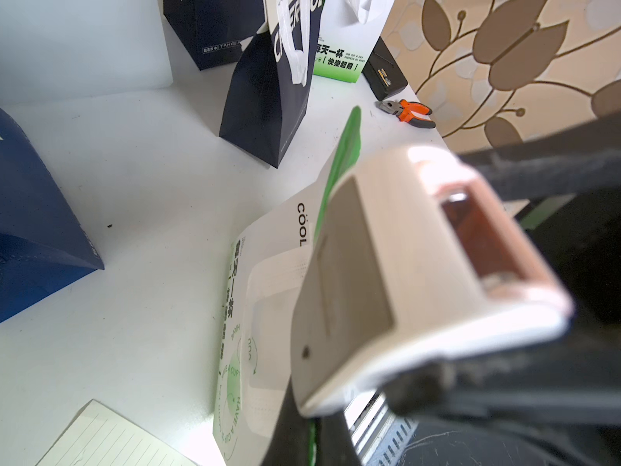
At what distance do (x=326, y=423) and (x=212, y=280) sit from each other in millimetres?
295

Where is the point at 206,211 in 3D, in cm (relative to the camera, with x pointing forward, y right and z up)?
(35.1, -14.0, 2.7)

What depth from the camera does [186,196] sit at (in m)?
0.345

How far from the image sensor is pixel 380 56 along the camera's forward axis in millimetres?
558

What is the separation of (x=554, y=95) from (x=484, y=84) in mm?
129

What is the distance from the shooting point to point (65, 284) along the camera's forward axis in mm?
269

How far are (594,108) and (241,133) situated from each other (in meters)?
0.640

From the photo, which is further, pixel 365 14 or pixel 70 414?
pixel 365 14

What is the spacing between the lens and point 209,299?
32.7 cm

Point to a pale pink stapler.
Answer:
[405,262]

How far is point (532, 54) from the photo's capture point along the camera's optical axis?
0.502 m

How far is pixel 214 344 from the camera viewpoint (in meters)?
0.316

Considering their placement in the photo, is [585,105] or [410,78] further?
[410,78]

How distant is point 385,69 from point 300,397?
627 millimetres

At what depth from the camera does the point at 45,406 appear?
0.810 feet

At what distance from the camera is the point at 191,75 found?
15.38 inches

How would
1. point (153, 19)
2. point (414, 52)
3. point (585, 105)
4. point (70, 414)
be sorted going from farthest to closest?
point (414, 52)
point (585, 105)
point (153, 19)
point (70, 414)

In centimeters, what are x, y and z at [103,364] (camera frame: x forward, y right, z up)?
(27.1, -21.4, -12.7)
